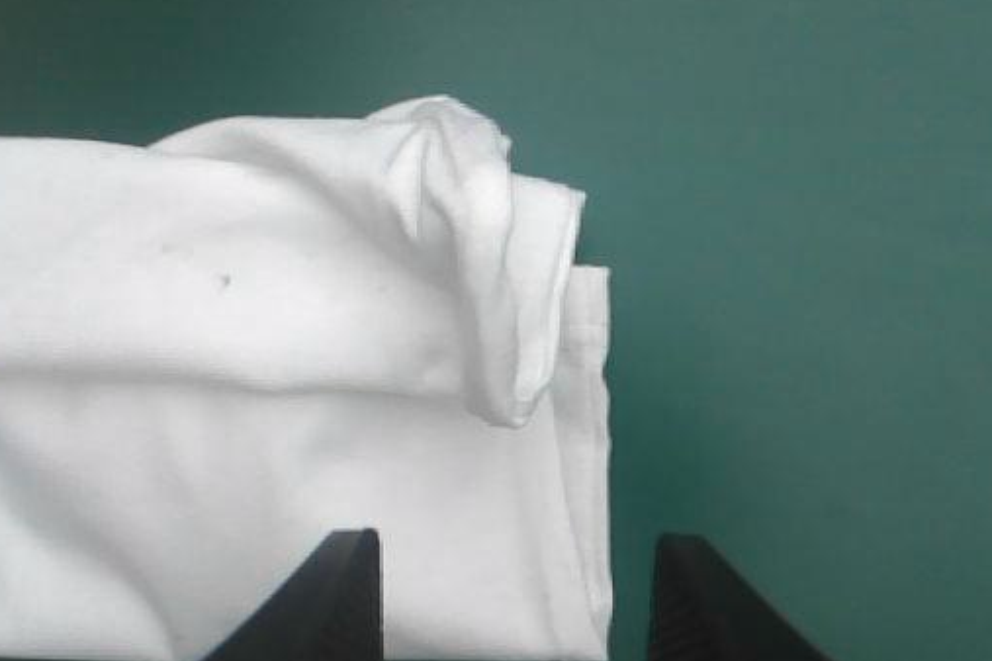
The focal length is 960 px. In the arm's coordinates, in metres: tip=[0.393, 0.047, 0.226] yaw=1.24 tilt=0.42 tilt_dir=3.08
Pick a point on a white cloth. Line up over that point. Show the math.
White cloth: pixel (225, 343)
Where the gripper would land: (565, 488)
Offset right in the picture ≈ -0.077 m
Offset up in the picture ≈ 0.035 m
Picture right, in the arm's axes = (cos(yaw), sin(yaw)) = (cos(1.24), sin(1.24)) = (0.325, 0.946)
Picture up, in the arm's axes = (-sin(yaw), cos(yaw)) = (-0.946, 0.325)
Move = offset right × picture right + offset up × picture up = -0.077 × (0.325, 0.946) + 0.035 × (-0.946, 0.325) = (-0.058, -0.061) m
Target = tip + move = (0.393, 0.047) + (-0.058, -0.061) = (0.335, -0.014) m
Distance to move = √((-0.058)² + (-0.061)²) = 0.084 m
Lined up to begin with (within 0.02 m)? 0.084 ≥ 0.02, so no
